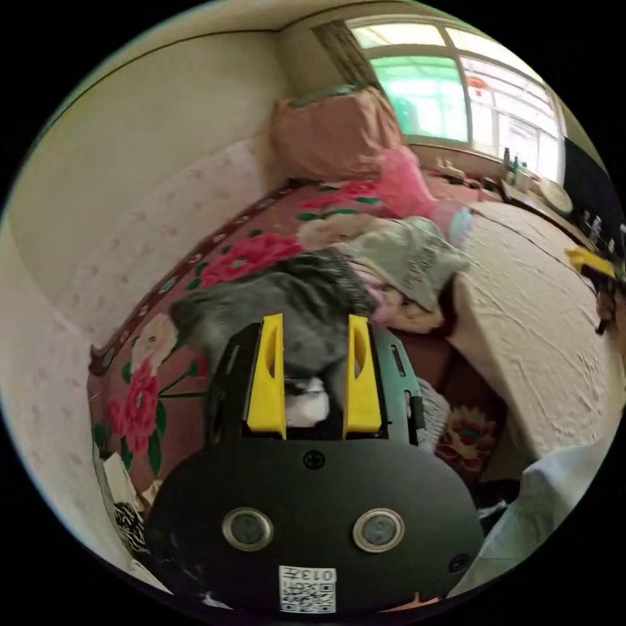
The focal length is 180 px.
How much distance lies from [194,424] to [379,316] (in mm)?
573

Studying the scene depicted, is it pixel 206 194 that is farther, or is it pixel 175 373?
pixel 206 194

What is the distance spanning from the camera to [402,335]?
0.39 m

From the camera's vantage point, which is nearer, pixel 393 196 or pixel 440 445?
pixel 440 445

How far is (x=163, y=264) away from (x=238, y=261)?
738mm

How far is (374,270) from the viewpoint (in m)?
0.40

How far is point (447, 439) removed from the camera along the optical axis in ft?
0.81

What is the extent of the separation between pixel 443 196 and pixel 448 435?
1136mm

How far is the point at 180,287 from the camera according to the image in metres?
0.91

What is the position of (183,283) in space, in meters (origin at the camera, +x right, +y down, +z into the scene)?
(-0.800, -0.209, 0.928)

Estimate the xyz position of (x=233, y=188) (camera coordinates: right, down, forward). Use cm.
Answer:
(-65.5, -102.6, 115.1)

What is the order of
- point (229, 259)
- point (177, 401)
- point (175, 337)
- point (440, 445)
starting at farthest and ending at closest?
point (229, 259)
point (175, 337)
point (177, 401)
point (440, 445)

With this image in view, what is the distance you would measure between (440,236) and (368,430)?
517 millimetres

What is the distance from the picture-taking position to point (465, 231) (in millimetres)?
435

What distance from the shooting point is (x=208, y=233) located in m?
1.19

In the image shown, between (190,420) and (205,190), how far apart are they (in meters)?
1.45

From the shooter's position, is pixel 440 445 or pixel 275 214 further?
pixel 275 214

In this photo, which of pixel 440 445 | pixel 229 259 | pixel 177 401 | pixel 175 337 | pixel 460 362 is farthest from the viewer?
pixel 229 259

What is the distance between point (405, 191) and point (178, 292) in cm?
127.3

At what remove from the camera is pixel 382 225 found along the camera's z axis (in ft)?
1.42

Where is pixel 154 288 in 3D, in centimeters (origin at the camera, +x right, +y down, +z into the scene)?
(-117.5, -21.3, 101.8)

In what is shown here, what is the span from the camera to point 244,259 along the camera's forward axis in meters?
0.87

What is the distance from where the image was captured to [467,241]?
0.41 metres
